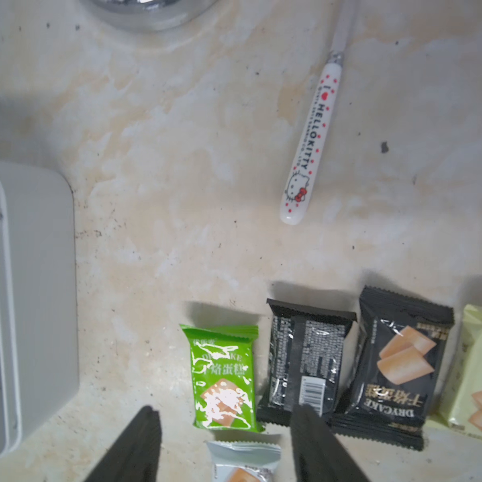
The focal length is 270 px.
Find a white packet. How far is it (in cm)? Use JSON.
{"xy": [245, 460], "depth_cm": 19.2}
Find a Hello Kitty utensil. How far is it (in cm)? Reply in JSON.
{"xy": [303, 169], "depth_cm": 15.3}
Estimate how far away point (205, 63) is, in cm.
16.7
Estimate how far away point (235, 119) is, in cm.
16.8
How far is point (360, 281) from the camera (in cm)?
16.8
